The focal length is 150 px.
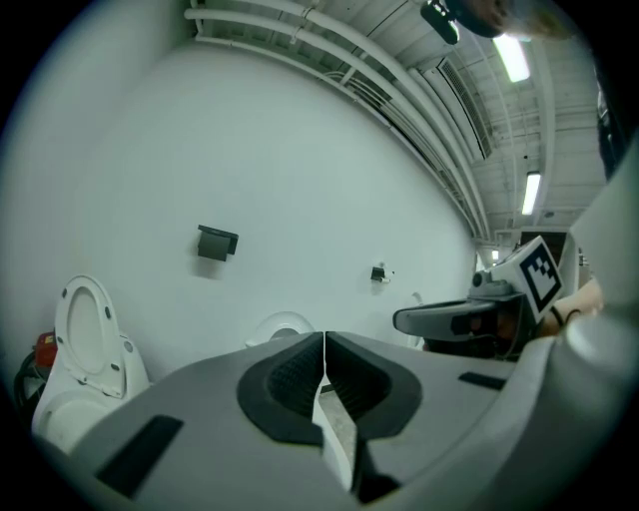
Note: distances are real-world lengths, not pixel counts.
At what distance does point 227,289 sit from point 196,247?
266 millimetres

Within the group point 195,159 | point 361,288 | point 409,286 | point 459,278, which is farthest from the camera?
point 459,278

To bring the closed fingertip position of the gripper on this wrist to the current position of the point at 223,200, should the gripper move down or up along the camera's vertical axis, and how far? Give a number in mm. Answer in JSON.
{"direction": "up", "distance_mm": 336}

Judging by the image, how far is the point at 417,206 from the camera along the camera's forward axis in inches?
57.25

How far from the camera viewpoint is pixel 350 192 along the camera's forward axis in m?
1.018

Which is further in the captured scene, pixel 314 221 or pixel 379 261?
pixel 379 261

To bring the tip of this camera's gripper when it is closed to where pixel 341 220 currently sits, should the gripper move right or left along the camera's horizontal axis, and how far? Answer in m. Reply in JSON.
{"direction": "right", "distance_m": 0.130}

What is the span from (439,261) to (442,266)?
0.530ft

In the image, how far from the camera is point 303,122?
826 millimetres

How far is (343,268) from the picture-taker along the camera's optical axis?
1.011 m

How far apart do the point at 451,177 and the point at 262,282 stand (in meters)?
2.652

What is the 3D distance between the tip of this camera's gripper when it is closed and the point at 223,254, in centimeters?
66.0

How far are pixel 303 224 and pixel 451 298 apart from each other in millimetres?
2958

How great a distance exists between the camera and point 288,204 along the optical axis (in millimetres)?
819

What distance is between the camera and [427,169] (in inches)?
58.50

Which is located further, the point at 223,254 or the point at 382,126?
the point at 382,126

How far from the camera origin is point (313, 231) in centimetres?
89.6

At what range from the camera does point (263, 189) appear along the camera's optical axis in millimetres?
750

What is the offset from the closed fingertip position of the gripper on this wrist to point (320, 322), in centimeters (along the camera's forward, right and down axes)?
(83.5, -1.1, 39.3)

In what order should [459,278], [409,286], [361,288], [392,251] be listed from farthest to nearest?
[459,278] > [409,286] > [392,251] > [361,288]

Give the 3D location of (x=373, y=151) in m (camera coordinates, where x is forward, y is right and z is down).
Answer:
(1.127, 0.460, -0.920)

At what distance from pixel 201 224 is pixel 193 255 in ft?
0.516

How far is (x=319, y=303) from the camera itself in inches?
36.84

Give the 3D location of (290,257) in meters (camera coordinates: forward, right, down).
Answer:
(0.838, -0.178, 0.014)

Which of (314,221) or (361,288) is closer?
(314,221)

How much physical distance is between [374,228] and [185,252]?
1231 mm

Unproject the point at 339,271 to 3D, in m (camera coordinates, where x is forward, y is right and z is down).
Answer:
(0.998, 0.124, 0.110)
